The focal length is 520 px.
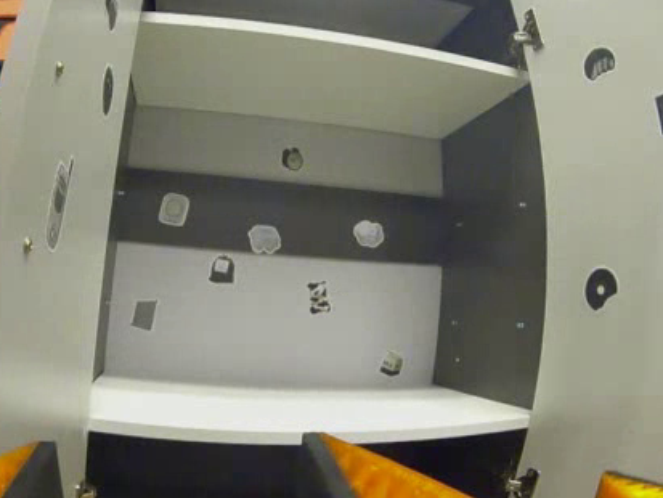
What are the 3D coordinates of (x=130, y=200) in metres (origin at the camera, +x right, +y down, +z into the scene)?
(-0.233, -0.064, 0.563)

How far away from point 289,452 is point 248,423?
0.243 meters

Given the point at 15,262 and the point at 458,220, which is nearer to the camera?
the point at 15,262

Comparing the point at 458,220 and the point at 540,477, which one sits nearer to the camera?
the point at 540,477

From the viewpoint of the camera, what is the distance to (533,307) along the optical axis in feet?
1.652

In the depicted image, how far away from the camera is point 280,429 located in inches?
15.80

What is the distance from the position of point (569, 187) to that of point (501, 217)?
0.117m

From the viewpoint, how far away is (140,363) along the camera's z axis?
56.6 centimetres

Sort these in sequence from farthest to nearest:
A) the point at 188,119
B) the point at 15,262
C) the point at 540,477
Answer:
the point at 188,119 > the point at 540,477 > the point at 15,262

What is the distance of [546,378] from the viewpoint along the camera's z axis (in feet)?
1.498

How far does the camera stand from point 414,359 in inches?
26.53

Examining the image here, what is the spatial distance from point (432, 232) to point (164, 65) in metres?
0.414

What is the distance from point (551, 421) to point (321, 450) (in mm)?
380

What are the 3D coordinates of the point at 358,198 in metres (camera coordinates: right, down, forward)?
(0.036, -0.072, 0.653)

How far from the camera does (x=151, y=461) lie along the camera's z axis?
1.871 feet

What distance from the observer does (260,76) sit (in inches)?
20.53

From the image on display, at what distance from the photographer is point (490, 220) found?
1.947 feet
